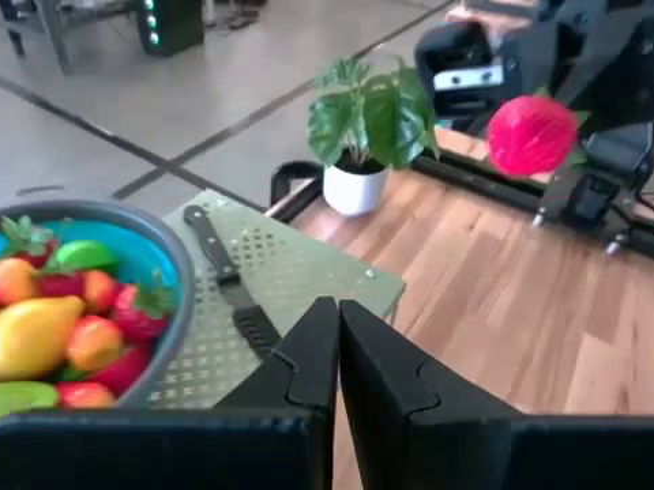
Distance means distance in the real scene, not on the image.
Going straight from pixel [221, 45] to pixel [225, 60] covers 0.349 metres.
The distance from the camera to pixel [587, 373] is 0.517 metres.
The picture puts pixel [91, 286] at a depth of 0.278 metres.
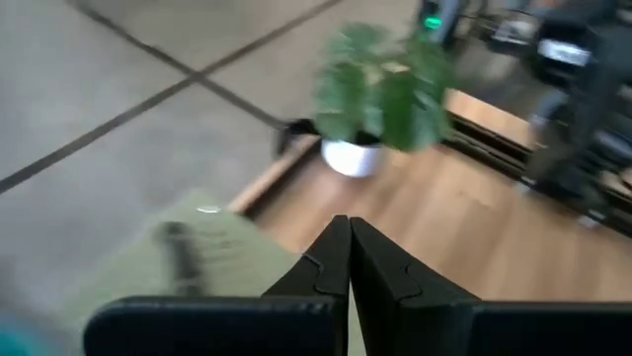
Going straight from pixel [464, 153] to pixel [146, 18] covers 2.802 metres.
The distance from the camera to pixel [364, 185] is 0.514 metres.
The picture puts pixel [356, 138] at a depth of 0.459 metres.
